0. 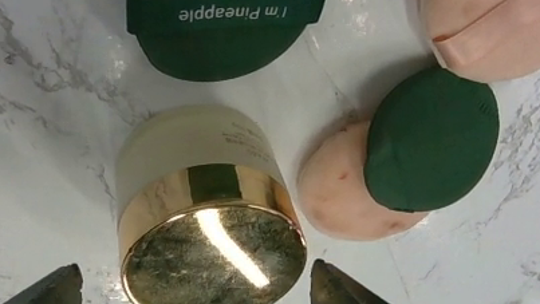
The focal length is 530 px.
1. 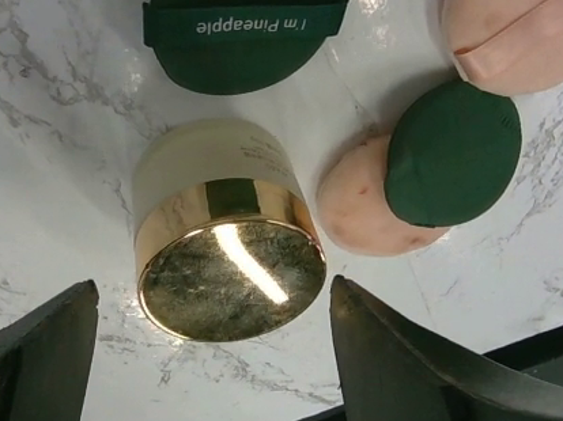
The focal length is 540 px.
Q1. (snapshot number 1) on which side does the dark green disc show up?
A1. right

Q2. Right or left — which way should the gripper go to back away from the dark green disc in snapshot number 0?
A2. left

